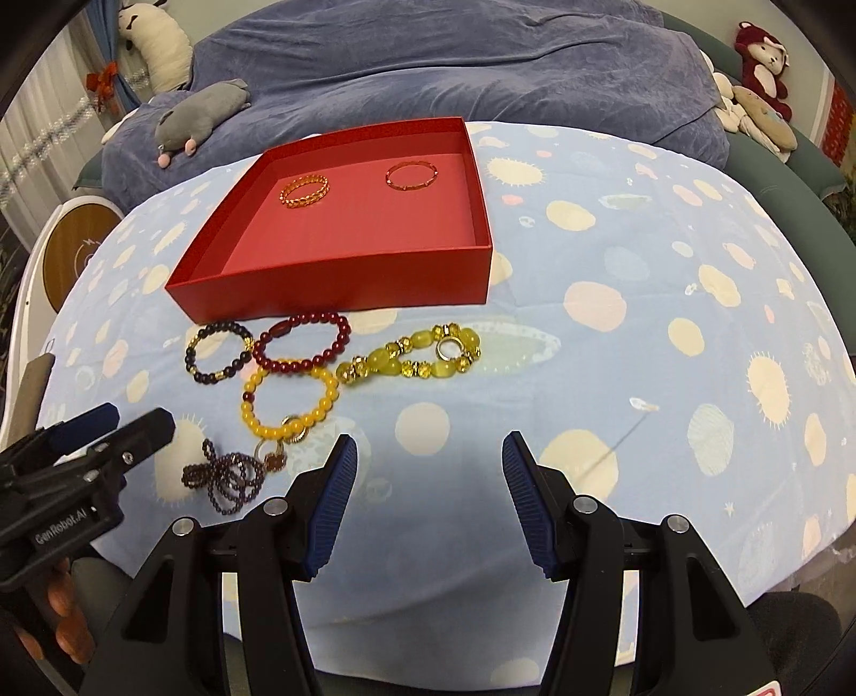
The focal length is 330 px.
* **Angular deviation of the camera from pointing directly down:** 33°
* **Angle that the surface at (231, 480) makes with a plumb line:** 88°
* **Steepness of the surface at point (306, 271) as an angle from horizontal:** 89°
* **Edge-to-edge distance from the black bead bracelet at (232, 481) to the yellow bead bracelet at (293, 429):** 1.3 cm
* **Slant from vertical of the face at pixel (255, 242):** 88°
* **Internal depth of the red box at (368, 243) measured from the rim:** 4.8 cm
